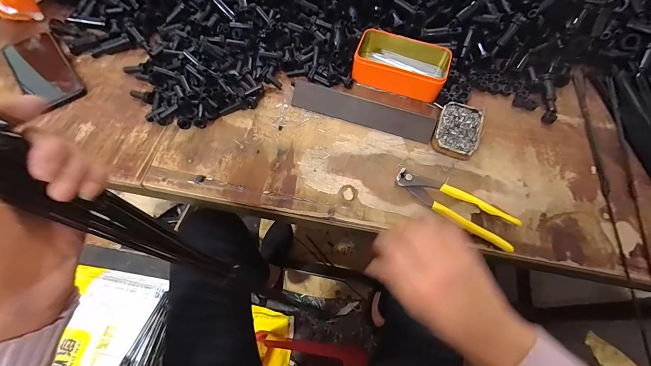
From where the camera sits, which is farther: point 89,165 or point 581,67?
point 581,67

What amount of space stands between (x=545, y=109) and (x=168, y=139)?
577 mm

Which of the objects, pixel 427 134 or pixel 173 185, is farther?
pixel 427 134

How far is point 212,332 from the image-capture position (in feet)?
1.37

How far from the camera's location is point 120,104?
0.45 metres

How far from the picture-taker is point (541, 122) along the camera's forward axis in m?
0.46

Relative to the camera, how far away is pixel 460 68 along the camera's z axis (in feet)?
1.58

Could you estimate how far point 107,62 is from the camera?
0.48m

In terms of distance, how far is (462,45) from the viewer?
485 mm

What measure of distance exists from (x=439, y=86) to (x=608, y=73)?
0.29 meters

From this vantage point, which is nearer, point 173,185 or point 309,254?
point 173,185

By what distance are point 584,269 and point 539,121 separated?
224 millimetres

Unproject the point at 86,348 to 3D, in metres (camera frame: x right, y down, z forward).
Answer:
(-0.740, 0.513, 0.914)

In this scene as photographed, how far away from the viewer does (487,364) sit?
25.7 cm

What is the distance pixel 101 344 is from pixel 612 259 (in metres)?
1.27

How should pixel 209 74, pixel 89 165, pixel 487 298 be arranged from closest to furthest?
1. pixel 89 165
2. pixel 487 298
3. pixel 209 74

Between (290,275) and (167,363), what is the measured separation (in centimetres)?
63.5

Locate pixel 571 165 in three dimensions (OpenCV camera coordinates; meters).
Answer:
(0.358, -0.026, 0.429)

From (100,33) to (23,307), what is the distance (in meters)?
0.48

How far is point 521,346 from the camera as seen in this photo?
9.81 inches

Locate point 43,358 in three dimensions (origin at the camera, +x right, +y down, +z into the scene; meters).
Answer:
(-0.208, 0.130, 0.218)

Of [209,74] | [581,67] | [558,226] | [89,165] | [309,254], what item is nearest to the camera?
[89,165]

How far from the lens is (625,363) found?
0.39 m
